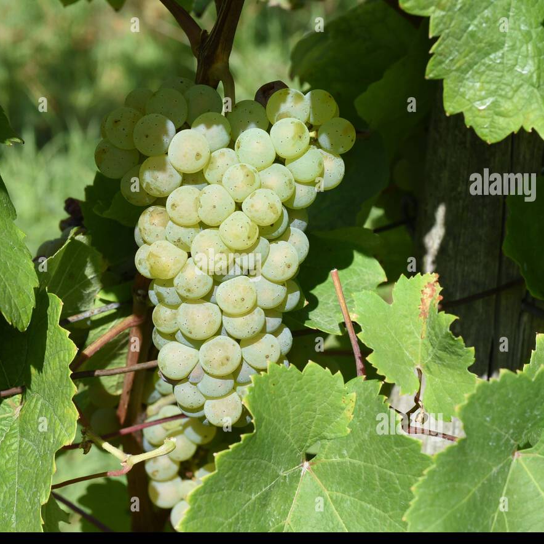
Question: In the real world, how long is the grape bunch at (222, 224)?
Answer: 12.5 centimeters

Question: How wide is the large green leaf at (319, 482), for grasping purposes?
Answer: 8.7 centimeters

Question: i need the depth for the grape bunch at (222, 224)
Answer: 44.6 centimeters

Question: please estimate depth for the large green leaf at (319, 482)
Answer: 44.7 centimeters

